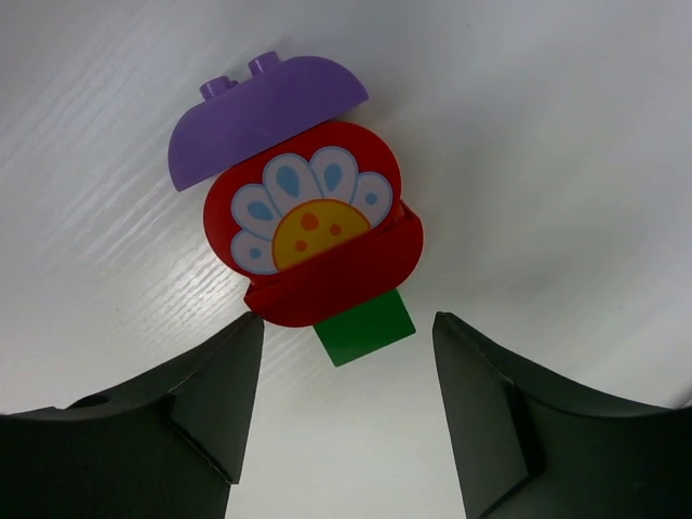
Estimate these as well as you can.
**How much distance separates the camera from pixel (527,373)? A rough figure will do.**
approx. 9 cm

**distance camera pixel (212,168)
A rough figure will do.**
approx. 12 cm

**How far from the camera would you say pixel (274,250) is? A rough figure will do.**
approx. 13 cm

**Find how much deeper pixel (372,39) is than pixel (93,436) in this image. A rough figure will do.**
approx. 9 cm

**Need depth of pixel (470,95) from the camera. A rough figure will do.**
approx. 15 cm

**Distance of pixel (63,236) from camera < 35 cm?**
yes

